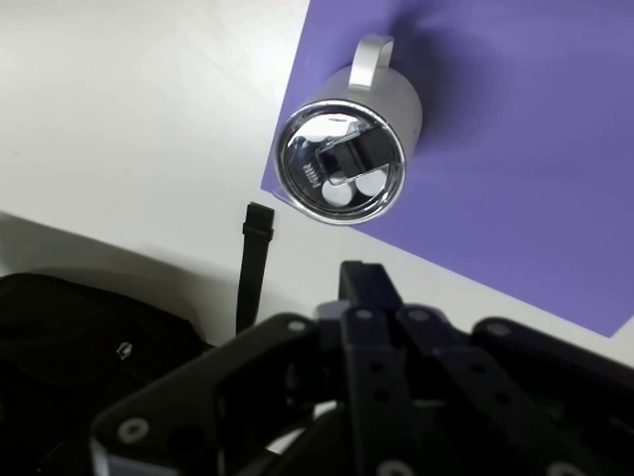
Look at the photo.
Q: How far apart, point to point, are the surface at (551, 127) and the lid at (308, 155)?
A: 18.0 cm
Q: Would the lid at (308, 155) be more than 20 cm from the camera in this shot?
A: yes
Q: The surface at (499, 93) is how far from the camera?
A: 36.0 cm
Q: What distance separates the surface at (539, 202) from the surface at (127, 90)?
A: 37.0 cm
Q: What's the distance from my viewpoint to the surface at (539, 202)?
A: 39.3 cm
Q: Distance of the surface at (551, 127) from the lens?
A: 36.2 cm
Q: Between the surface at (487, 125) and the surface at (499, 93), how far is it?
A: 2.4 cm
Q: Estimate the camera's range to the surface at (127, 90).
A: 44.2 cm
